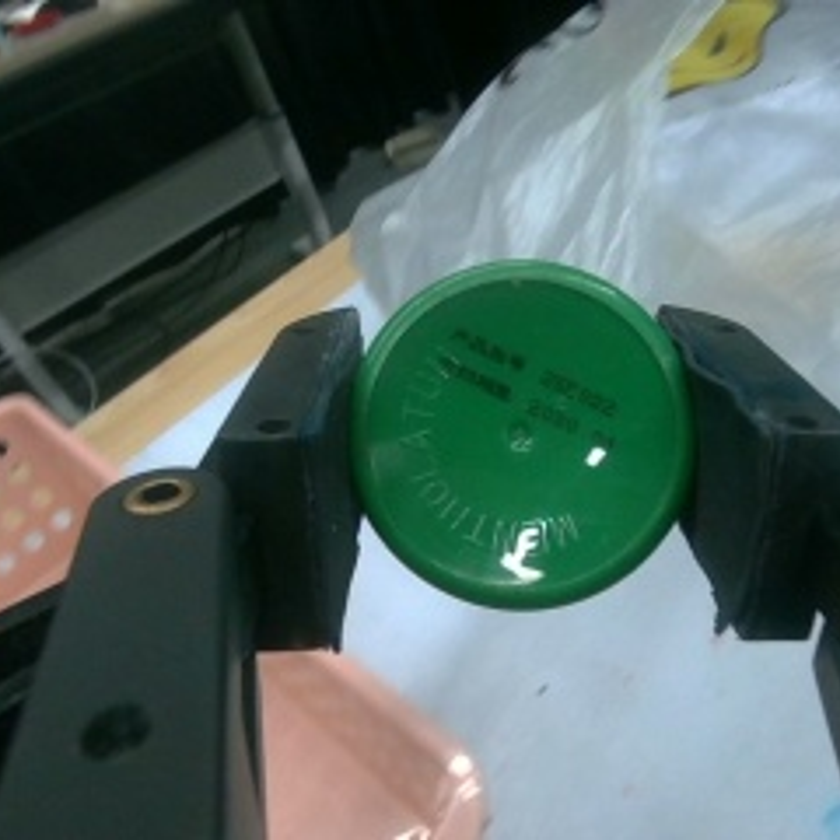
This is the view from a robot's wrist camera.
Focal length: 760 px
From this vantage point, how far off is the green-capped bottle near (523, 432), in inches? about 3.9 in
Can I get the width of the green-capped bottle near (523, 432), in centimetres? about 4.3 cm
